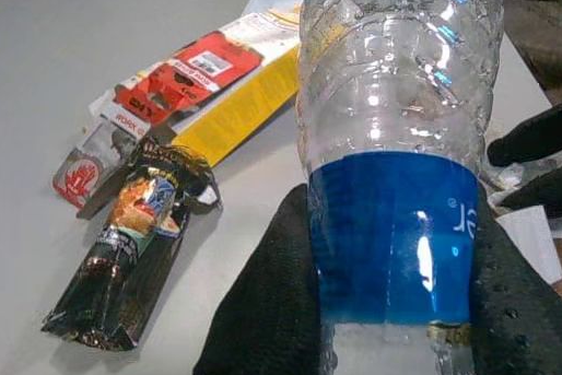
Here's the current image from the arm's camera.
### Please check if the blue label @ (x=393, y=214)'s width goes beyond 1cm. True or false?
true

